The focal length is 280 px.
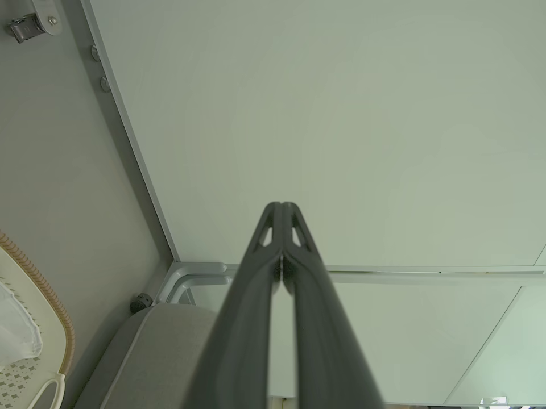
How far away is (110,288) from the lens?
72.1 cm

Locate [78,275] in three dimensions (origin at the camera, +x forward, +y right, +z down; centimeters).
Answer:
(61.7, -43.4, 16.0)

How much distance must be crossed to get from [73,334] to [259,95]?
21.67 inches

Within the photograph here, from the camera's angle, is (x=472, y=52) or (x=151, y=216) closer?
(x=472, y=52)

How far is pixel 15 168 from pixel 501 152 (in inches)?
38.65

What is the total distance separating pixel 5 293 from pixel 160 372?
0.34 meters

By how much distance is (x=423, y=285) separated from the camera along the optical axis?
35.74 inches

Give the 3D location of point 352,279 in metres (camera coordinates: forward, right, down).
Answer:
(0.928, 0.266, 0.249)

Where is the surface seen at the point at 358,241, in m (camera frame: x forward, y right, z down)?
(0.832, 0.256, 0.108)

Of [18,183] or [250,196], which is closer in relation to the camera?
[18,183]

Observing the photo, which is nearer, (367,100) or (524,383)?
(367,100)

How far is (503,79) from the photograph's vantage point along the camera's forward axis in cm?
52.6

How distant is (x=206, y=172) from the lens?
73.4 centimetres

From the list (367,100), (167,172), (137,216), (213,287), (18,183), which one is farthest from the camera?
(213,287)

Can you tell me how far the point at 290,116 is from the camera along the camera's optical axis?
62.6cm

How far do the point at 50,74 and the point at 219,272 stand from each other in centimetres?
70.1

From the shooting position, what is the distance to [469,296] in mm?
914

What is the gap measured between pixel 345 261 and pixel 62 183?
2.537 ft

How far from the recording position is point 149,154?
0.71 metres

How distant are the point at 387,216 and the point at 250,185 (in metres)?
0.38

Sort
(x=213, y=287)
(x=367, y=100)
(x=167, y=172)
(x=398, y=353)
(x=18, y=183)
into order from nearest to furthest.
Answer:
(x=18, y=183) → (x=367, y=100) → (x=167, y=172) → (x=213, y=287) → (x=398, y=353)

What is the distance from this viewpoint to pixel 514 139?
59.3cm

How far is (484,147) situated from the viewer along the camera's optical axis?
24.05 inches
